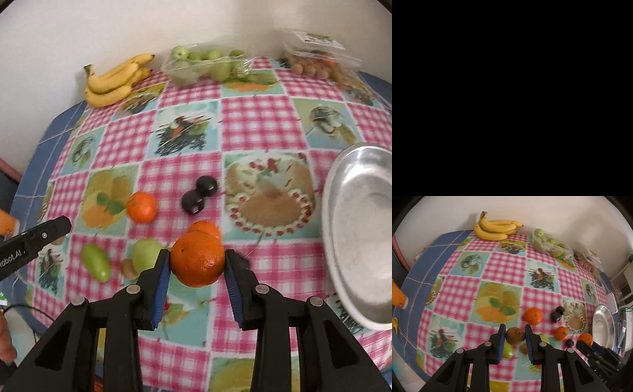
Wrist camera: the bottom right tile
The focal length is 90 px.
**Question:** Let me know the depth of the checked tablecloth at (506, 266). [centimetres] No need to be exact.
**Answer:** 27 centimetres

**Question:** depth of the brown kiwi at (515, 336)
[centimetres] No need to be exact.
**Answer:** 11 centimetres

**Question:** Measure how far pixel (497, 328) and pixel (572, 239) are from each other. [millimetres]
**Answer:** 540 millimetres

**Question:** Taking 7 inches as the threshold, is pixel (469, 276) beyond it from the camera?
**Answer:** Yes

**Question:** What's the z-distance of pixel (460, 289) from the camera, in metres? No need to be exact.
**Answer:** 0.22 metres

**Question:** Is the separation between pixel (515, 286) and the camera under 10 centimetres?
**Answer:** No

